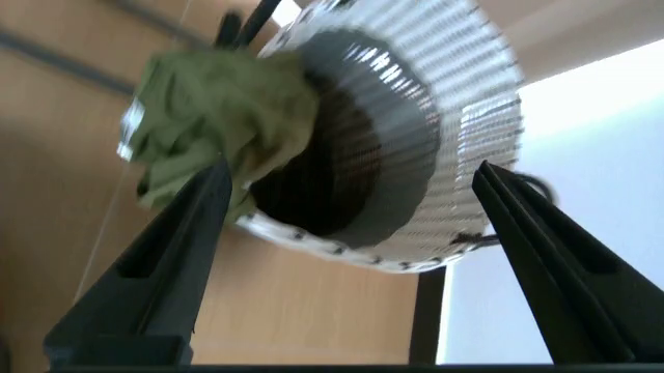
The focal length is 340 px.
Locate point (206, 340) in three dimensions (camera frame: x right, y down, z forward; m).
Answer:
(-0.240, 0.292, 0.645)

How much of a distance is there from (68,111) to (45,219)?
0.591 ft

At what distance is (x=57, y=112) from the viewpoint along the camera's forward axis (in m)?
0.55

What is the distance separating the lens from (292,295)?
755 mm

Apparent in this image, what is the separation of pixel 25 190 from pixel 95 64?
9.22 inches

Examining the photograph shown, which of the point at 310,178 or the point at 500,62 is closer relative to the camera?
the point at 500,62

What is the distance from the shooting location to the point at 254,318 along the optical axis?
70.3cm

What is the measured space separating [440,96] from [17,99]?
699 millimetres

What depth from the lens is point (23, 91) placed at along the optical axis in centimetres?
52.2

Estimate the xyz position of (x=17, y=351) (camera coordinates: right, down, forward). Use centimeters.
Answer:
(-47.5, 24.7, 50.5)

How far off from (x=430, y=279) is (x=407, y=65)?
617mm

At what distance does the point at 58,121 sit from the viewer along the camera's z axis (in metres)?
0.55

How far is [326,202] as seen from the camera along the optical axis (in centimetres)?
79.8

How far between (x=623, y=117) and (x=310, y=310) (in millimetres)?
771

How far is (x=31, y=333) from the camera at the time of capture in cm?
51.4

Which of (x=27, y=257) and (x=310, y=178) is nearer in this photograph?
(x=27, y=257)

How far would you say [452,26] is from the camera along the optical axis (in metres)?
0.54

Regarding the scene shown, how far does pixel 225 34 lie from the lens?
2.260 ft

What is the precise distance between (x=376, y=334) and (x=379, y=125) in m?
0.54

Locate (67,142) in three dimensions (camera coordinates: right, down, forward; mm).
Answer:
(-439, -76, 555)
